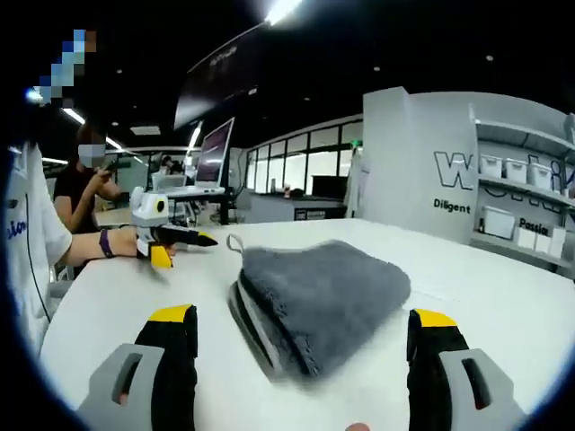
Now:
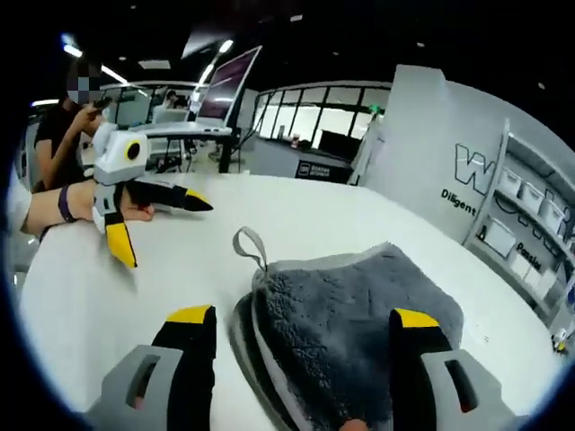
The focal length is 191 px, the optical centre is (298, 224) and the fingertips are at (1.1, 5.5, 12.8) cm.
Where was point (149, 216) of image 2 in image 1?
[173, 252]
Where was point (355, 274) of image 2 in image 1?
[308, 258]
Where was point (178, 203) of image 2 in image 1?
[193, 241]
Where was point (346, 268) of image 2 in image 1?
[300, 253]
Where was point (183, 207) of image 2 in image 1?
[197, 244]
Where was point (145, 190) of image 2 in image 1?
[169, 234]
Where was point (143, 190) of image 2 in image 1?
[167, 234]
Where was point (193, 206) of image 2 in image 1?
[204, 243]
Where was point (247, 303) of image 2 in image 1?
[236, 281]
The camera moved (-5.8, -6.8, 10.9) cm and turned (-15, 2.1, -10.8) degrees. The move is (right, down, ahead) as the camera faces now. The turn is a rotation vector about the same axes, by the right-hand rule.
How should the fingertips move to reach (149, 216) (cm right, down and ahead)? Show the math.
In image 1: (173, 252)
Lens distortion: too large to triangulate
Depth by eye ≈ 21.8 cm
Right of the camera ≈ -21.9 cm
Down from the camera ≈ -1.1 cm
Offset = (right, down, depth) - fingertips = (-21.9, -1.1, 21.8) - (1.1, 5.5, 12.8) = (-23.0, -6.6, 9.0) cm
Would the fingertips close on that exact spot? no
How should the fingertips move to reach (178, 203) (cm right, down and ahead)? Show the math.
In image 1: (193, 241)
Lens distortion: too large to triangulate
Depth by eye ≈ 23.5 cm
Right of the camera ≈ -17.3 cm
Down from the camera ≈ -3.0 cm
Offset = (right, down, depth) - fingertips = (-17.3, -3.0, 23.5) - (1.1, 5.5, 12.8) = (-18.4, -8.5, 10.7) cm
Would the fingertips close on that exact spot? no
